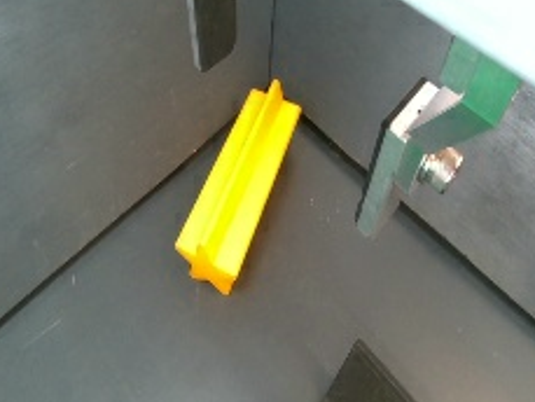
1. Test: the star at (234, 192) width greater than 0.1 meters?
no
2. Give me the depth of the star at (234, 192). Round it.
0.30 meters
